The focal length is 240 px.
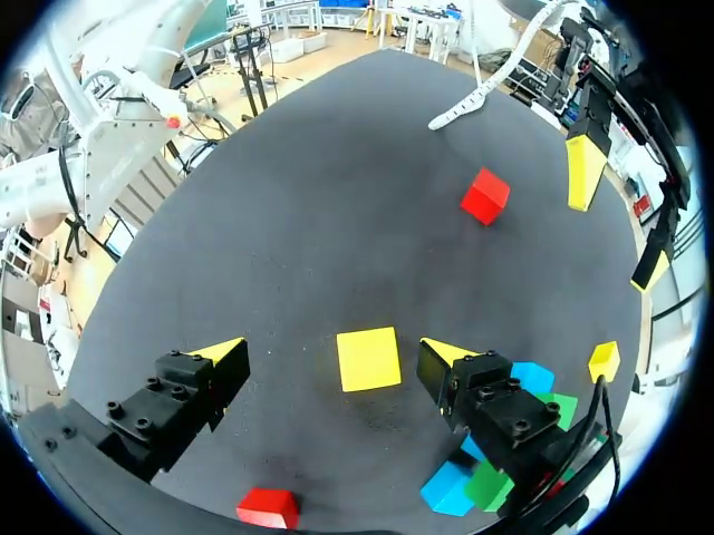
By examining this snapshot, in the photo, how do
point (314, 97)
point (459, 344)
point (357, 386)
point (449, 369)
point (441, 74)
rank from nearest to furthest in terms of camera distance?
1. point (449, 369)
2. point (357, 386)
3. point (459, 344)
4. point (314, 97)
5. point (441, 74)

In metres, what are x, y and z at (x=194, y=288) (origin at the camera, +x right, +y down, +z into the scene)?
(-0.111, 0.022, 0.152)

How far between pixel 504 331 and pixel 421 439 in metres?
0.097

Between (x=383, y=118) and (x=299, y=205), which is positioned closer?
(x=299, y=205)

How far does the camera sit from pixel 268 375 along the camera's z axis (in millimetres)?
130

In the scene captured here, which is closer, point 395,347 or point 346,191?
point 395,347

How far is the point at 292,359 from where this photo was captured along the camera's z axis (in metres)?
0.135

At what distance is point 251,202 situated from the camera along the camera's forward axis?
18.1 cm

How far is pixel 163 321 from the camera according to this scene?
141 millimetres

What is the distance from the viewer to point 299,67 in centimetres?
184.0

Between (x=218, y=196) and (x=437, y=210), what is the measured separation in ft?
0.619

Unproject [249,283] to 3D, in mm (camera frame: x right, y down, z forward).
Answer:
(-64, 17, 154)

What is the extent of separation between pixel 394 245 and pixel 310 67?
260.6 centimetres

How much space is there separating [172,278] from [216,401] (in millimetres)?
131

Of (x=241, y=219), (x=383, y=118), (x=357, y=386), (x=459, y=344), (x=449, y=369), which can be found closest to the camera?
(x=449, y=369)

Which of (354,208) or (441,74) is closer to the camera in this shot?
(354,208)

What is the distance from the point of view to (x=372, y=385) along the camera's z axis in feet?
0.337

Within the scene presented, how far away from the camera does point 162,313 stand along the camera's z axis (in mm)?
143

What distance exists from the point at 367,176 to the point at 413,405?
0.579ft

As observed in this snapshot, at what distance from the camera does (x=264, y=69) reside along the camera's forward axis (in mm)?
1872

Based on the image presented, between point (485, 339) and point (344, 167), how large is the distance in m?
0.178

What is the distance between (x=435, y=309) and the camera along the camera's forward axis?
147 millimetres

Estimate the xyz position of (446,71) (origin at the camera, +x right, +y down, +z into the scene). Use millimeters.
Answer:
(198, -353, 305)
